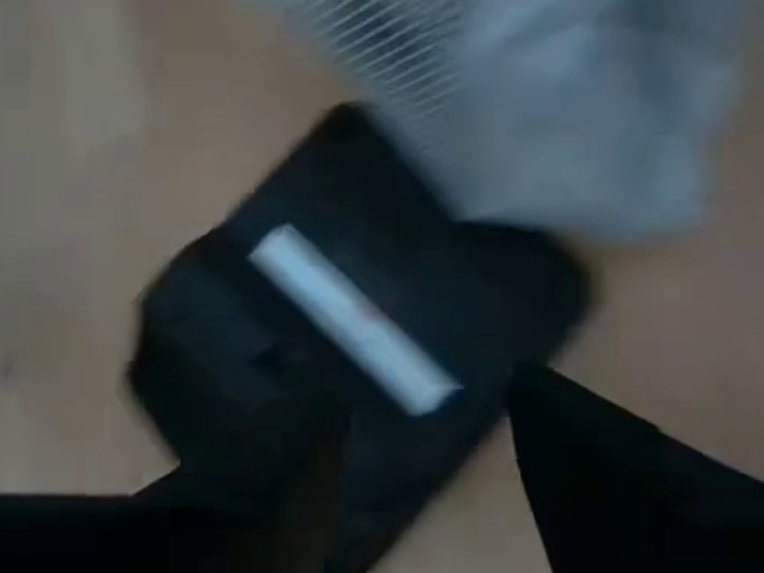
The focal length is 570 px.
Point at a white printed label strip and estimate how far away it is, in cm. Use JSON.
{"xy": [398, 361], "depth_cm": 16.9}
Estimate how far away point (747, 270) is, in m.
0.167
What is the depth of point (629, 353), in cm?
17.4
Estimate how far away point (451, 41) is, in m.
0.144
